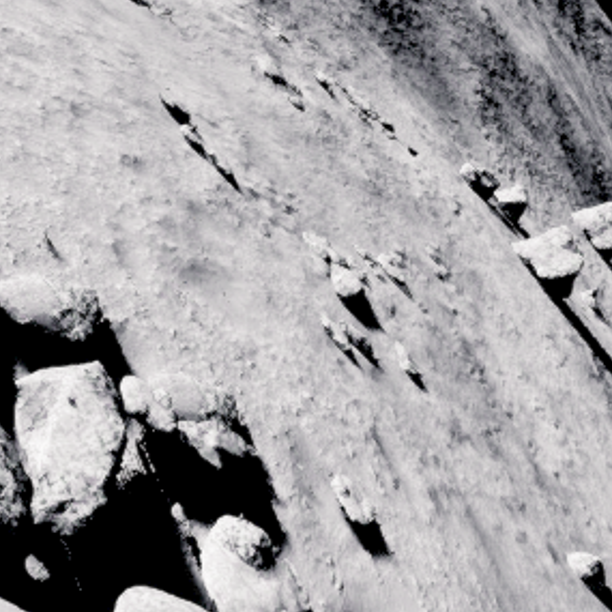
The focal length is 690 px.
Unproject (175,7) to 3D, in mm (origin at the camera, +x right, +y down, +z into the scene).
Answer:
(-3800, -8710, 18814)

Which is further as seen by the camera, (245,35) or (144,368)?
(245,35)

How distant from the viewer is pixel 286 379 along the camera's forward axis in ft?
26.9

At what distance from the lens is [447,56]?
7514cm

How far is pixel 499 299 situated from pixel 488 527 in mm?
15769

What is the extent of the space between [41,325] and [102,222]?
2605mm

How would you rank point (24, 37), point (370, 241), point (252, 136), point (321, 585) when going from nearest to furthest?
point (321, 585), point (24, 37), point (252, 136), point (370, 241)

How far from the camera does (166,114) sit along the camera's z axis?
12042 millimetres

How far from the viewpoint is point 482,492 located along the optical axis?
38.2 ft

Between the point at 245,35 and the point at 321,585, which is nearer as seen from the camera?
the point at 321,585

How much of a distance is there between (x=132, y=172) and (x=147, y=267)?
6.66 feet

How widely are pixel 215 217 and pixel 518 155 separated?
75699 millimetres

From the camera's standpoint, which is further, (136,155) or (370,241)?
(370,241)

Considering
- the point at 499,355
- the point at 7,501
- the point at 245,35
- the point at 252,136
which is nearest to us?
the point at 7,501

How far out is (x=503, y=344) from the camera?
21877 mm

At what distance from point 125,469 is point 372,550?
279 cm

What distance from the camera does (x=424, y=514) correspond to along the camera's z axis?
8.66 m

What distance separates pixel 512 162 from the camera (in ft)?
251

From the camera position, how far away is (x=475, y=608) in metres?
8.00

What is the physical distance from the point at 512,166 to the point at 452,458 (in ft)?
226

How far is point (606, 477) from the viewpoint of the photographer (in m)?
20.8

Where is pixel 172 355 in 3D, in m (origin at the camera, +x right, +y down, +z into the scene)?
(-1.35, 0.47, 6.80)

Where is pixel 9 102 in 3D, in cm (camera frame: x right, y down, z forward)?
(-350, -242, 747)
